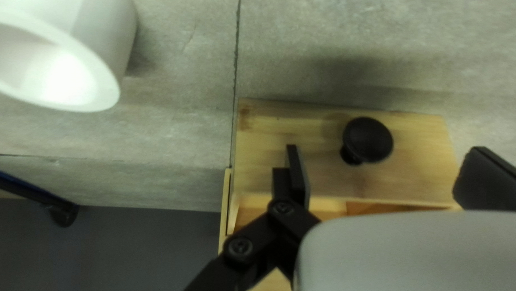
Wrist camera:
Prompt: If this photo were turned upside down, which would then appear higher in it: the white hollow cylinder at (110, 35) or the black round knob?
Response: the black round knob

Prompt: In a horizontally flipped copy of this photo, which side of the white hollow cylinder at (110, 35) would the black round knob be on: right or left?
Response: left

Prompt: If I tell a helper to swap the black round knob with the white hollow cylinder at (110, 35), in which direction would they carry the black round knob across the image, left or right?
Response: left

Prompt: For a loop over y counting up from 0 in top-left-origin pixel coordinates, which is reached first, the black round knob or the white hollow cylinder at (110, 35)?
Response: the white hollow cylinder

